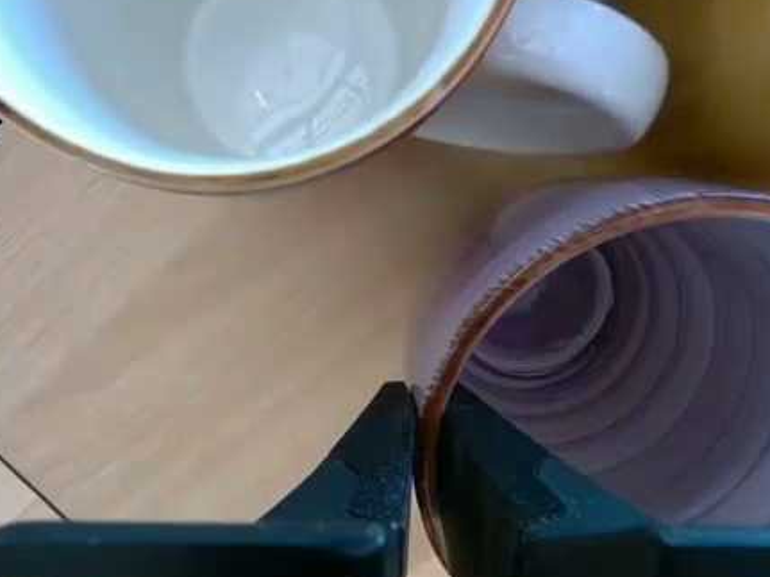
1. What direction, left or right, puts the gripper in line with the reddish-lined white mug at pixel <681, 386>? Answer in a sentence.
That's right.
2. What is the remaining forward travel for the fingers to reach the reddish-lined white mug at pixel <681, 386>? Tell me briefly.
Something like 4 centimeters.
